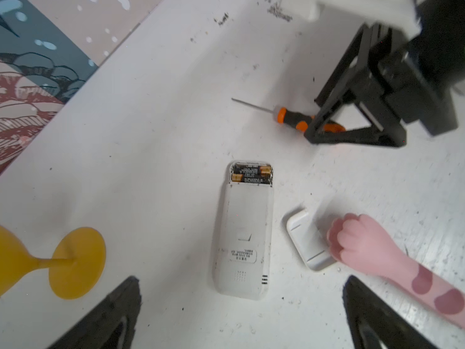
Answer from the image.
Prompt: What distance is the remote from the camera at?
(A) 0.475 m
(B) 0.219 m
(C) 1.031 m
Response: B

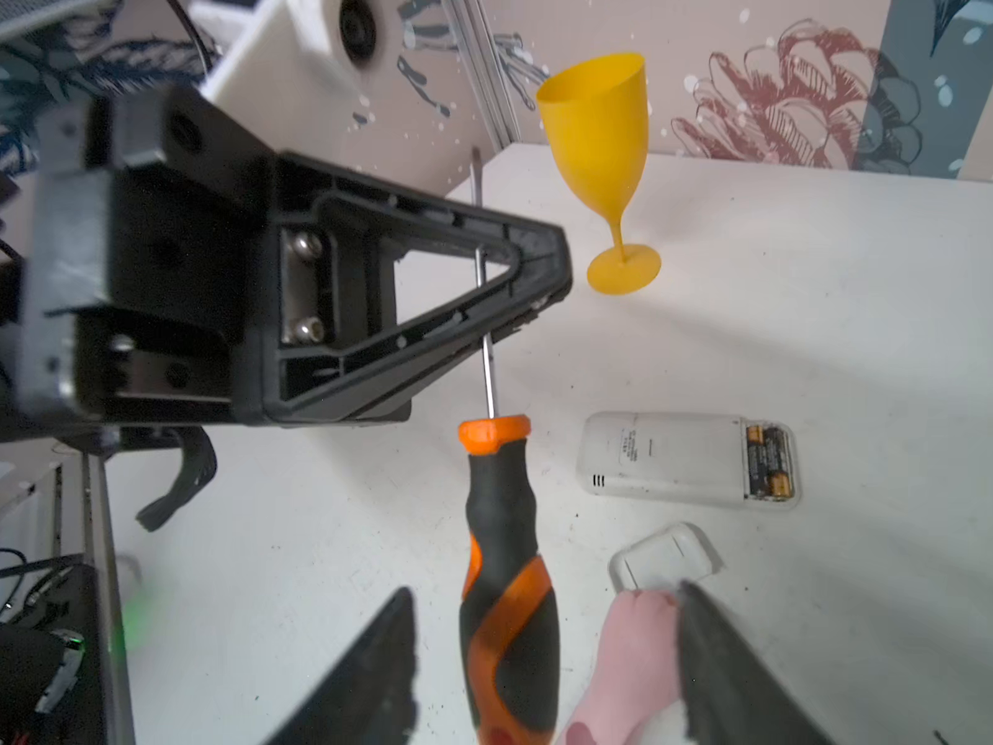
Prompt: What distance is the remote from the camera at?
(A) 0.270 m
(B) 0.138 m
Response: A

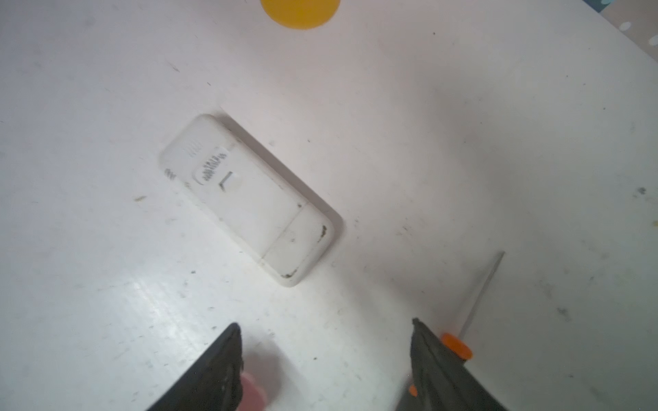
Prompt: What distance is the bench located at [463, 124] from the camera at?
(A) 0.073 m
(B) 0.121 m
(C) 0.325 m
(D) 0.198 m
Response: D

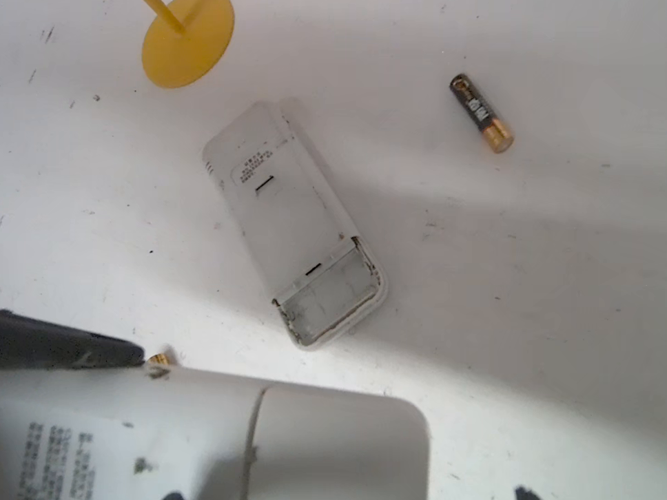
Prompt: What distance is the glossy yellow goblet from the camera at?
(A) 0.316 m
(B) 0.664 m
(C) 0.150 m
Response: A

